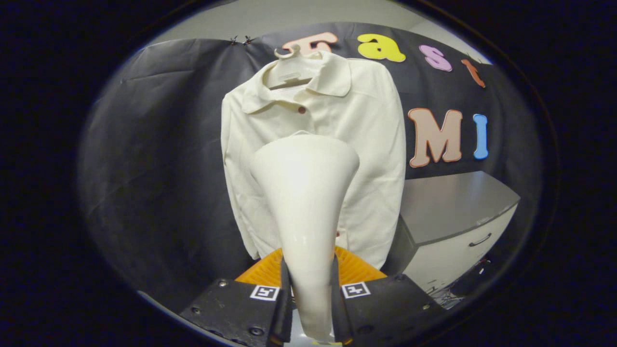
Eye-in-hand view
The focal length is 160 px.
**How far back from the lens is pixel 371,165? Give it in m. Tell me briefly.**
The camera sees pixel 371,165 at a depth of 0.259 m.

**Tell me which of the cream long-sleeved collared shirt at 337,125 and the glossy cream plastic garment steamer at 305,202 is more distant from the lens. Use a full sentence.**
Between the glossy cream plastic garment steamer at 305,202 and the cream long-sleeved collared shirt at 337,125, the one that lies farther from the camera is the cream long-sleeved collared shirt.

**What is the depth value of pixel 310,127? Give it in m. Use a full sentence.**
The estimated depth of pixel 310,127 from the camera is 0.268 m.

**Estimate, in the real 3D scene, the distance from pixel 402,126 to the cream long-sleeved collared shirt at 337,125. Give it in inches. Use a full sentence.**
Pixel 402,126 and the cream long-sleeved collared shirt at 337,125 are 5.0 in apart.

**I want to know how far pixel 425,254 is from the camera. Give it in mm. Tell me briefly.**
Pixel 425,254 appears at a camera distance of 222 mm.

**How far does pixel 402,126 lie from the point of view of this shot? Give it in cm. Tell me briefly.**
The distance from the camera to pixel 402,126 is 24.4 cm.

